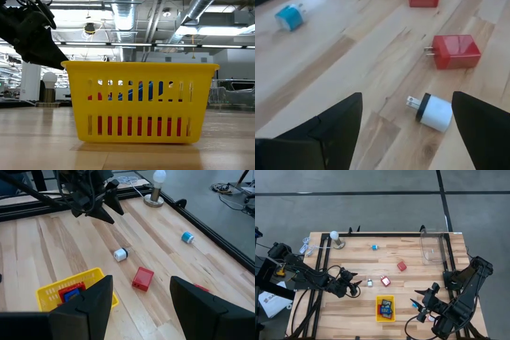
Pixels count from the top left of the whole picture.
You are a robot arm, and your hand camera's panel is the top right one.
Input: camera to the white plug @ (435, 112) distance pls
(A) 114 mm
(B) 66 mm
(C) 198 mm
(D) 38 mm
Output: C
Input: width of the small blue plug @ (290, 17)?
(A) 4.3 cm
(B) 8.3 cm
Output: A
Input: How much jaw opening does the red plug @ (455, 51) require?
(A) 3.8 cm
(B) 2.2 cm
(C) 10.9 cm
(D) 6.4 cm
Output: D
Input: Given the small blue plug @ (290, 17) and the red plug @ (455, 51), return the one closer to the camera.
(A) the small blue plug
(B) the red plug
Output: B
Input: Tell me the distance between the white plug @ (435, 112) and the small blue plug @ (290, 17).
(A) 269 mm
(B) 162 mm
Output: A
